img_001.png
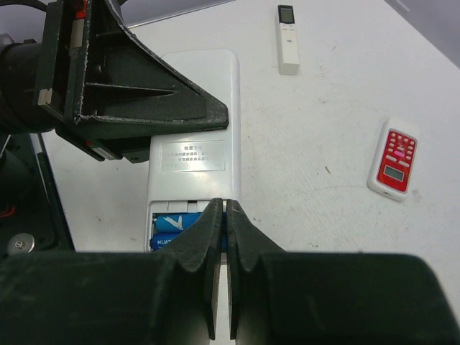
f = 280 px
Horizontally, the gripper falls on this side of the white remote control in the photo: left
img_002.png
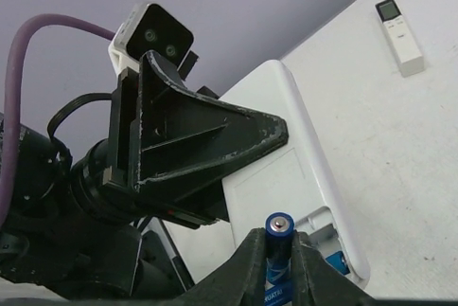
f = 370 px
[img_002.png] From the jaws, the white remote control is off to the right as seen in the photo.
